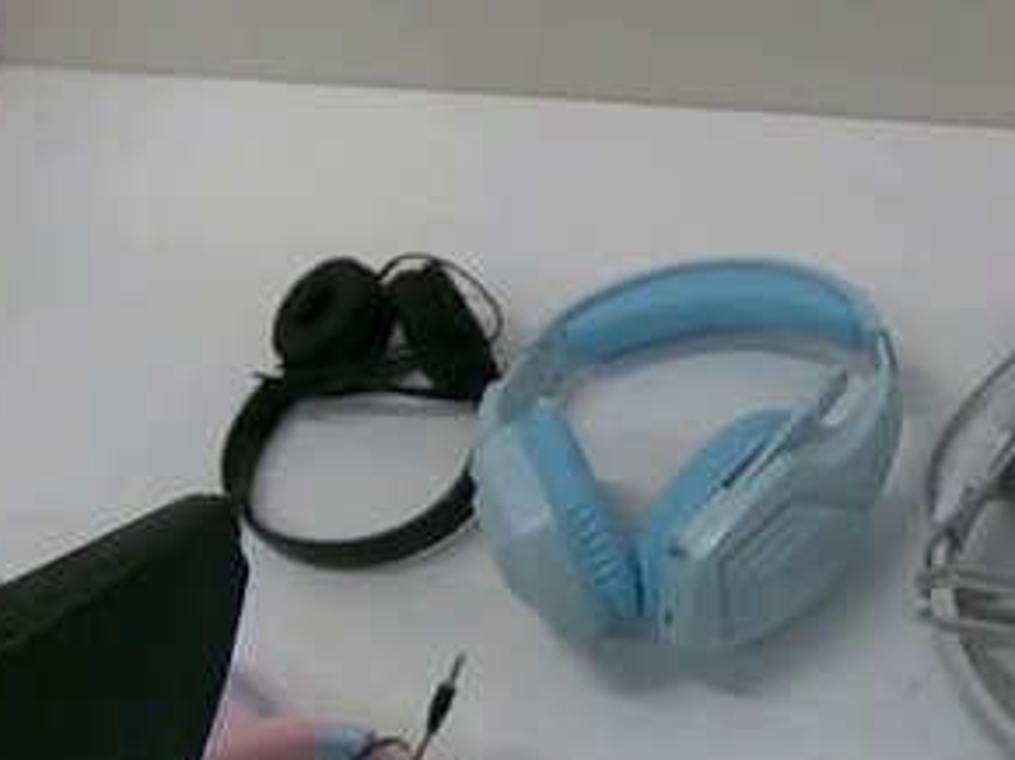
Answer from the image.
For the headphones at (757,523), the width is eighteen centimetres.
